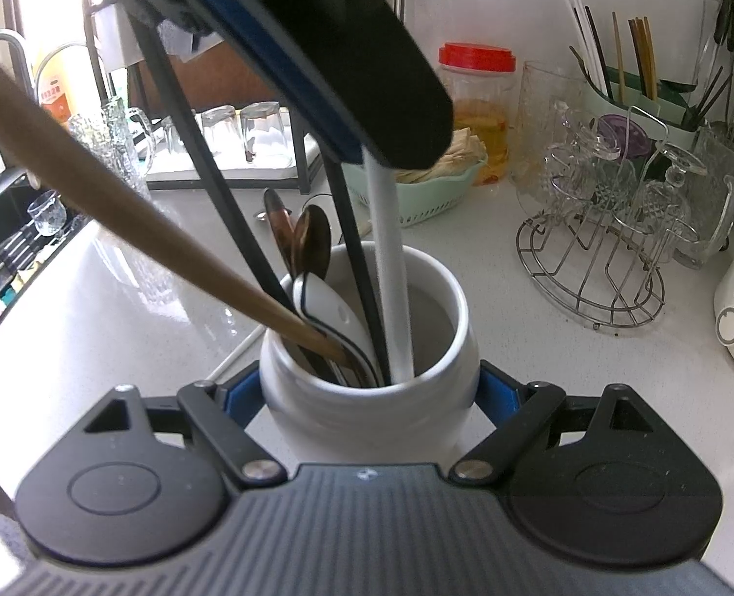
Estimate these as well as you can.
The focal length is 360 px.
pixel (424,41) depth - 15.4 inches.
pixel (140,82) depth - 15.5 inches.
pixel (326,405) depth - 3.6 inches.
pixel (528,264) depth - 12.6 inches.
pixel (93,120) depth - 12.1 inches.
